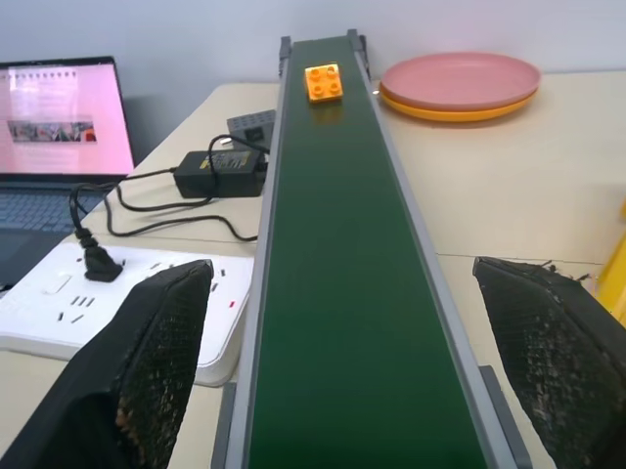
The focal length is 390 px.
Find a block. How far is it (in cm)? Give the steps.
Position in the image: (323, 80)
Opposite edges: (321, 66), (326, 102)
Span in the image = √((326 - 321)² + (102 - 66)²) = 36 px
Real span ≈ 3.5 cm
Depth = focal length · real span / span in the image = 390 · 3.5 / 36 = 37.9 cm
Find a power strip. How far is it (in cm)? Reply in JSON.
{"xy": [60, 302], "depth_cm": 27.7}
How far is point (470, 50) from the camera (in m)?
0.569
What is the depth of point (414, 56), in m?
0.594
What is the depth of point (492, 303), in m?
0.092
